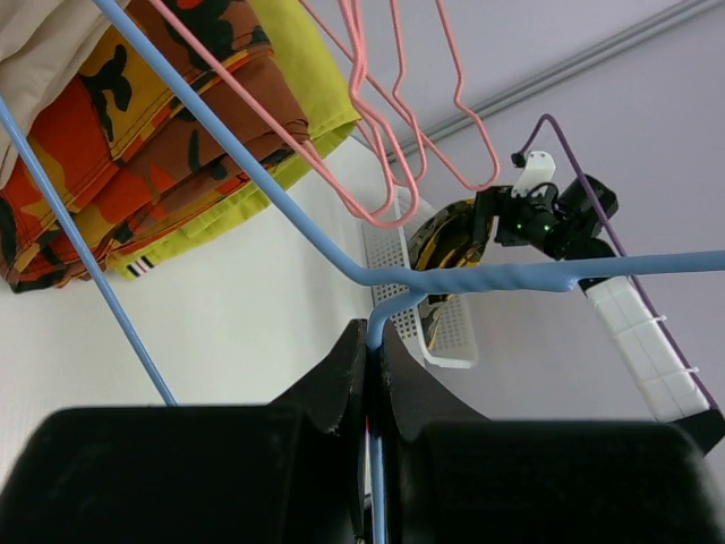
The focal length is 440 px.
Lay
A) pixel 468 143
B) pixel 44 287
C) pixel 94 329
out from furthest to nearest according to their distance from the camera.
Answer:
pixel 468 143 → pixel 94 329 → pixel 44 287

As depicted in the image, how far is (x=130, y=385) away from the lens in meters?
0.419

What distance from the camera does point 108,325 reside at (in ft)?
1.371

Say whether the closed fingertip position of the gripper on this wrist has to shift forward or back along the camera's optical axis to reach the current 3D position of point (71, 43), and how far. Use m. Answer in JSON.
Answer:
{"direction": "forward", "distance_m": 0.100}

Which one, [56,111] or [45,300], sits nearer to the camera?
[56,111]

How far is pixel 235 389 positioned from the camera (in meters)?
0.521

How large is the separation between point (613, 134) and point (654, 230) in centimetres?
21.2

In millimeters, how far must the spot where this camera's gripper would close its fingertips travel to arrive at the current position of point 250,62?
214

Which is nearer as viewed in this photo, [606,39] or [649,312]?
[649,312]

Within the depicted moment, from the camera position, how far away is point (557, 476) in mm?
30

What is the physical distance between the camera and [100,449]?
32mm

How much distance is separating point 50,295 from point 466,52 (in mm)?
799

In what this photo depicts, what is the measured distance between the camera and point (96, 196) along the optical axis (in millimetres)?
320

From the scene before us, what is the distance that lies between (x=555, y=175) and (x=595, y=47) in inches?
10.32

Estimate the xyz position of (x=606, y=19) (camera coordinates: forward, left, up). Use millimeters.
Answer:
(827, -451, 478)

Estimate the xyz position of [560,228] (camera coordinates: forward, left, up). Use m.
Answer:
(0.622, -0.271, 0.063)

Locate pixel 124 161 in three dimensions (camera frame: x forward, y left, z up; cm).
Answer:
(30.4, 16.9, 7.7)

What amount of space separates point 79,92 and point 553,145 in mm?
882

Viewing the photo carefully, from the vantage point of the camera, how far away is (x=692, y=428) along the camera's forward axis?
471 millimetres

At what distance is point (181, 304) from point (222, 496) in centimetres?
50.5

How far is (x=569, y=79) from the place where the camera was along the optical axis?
936 millimetres

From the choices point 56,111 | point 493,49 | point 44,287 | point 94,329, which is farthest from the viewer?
point 493,49

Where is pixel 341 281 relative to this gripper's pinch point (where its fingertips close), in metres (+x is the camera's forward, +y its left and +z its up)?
(0.630, 0.048, 0.004)

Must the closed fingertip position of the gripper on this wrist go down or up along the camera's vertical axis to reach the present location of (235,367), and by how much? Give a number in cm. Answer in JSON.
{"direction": "down", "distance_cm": 9.5}

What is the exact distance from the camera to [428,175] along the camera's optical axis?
3.602 ft

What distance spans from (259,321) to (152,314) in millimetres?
153

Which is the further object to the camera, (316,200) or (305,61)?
(316,200)
